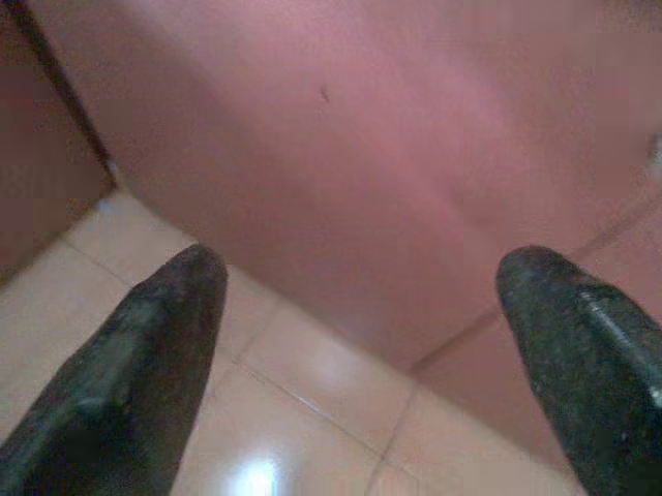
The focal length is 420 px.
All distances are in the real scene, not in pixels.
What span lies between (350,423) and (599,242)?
54.1cm

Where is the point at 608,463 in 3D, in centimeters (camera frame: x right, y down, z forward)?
(4.3, 3.4, 6.3)

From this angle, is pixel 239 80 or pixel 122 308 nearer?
pixel 122 308

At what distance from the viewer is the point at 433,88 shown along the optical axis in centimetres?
26.2

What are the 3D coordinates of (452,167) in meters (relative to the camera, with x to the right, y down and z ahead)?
(0.089, -0.053, 0.302)

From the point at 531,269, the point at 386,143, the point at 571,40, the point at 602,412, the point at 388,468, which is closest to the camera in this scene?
the point at 602,412

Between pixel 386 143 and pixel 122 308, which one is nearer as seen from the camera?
pixel 122 308

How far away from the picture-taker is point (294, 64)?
31.5cm

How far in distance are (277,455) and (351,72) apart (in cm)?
60.5

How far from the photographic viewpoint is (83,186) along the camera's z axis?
79.5 centimetres

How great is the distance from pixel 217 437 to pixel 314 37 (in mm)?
624

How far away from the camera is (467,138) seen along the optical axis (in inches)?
10.89

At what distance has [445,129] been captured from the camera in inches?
11.05

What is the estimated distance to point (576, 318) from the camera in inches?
2.72

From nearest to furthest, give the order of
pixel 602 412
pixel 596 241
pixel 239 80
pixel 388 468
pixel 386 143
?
pixel 602 412, pixel 596 241, pixel 386 143, pixel 239 80, pixel 388 468

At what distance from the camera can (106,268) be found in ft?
2.64

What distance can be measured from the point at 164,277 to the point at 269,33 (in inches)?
10.90

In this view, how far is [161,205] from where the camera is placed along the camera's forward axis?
0.80 metres

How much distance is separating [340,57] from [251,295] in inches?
22.66

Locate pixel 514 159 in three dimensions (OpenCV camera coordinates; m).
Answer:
(0.119, -0.052, 0.267)

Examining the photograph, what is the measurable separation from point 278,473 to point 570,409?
0.69m

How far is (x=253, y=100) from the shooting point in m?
0.38
